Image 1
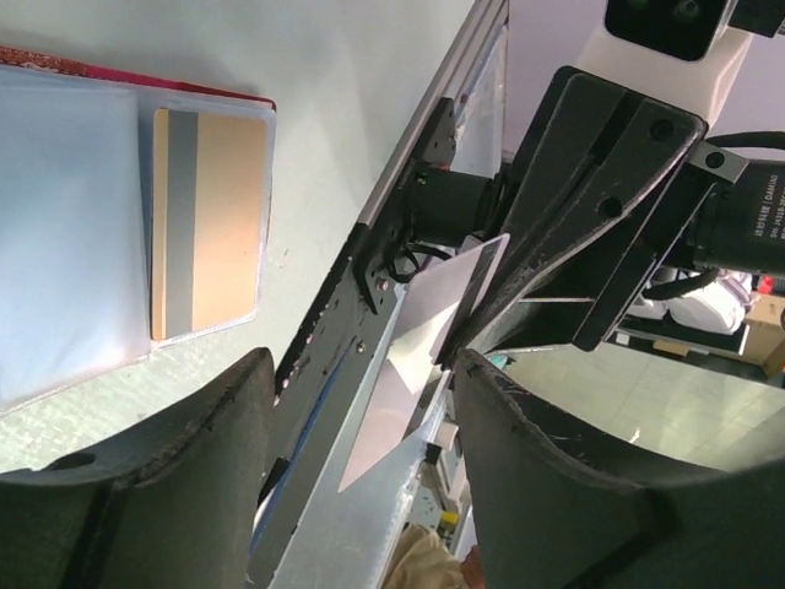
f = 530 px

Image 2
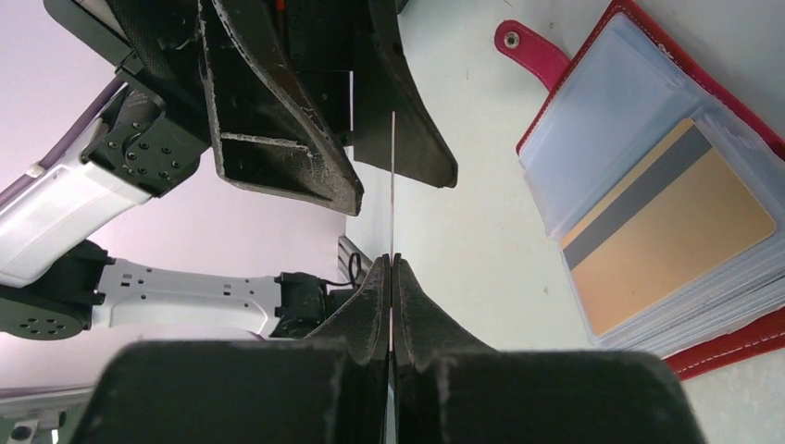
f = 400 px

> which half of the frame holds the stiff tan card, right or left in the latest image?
right
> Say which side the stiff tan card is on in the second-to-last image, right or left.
left
